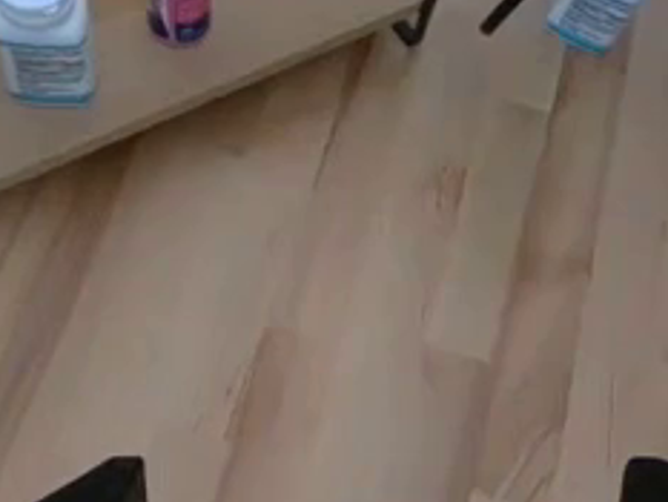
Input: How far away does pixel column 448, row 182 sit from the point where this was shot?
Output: 614 millimetres.
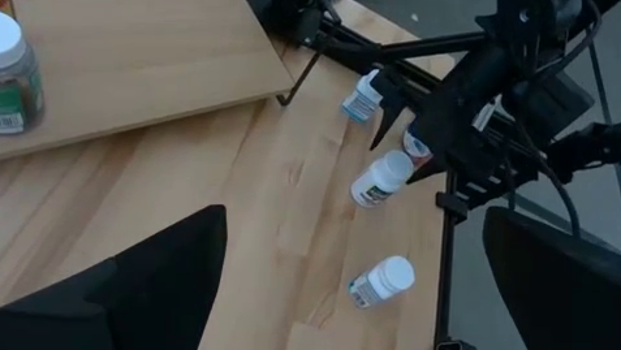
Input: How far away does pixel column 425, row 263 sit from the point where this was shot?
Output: 616 millimetres.
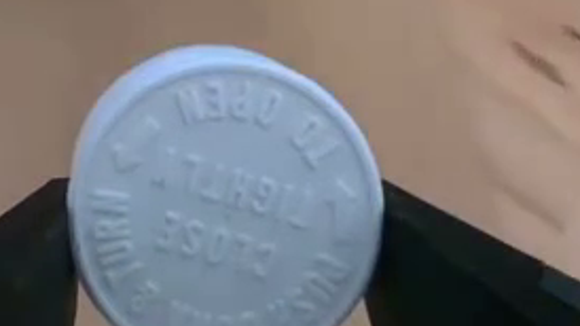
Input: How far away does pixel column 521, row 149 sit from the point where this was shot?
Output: 291 millimetres.
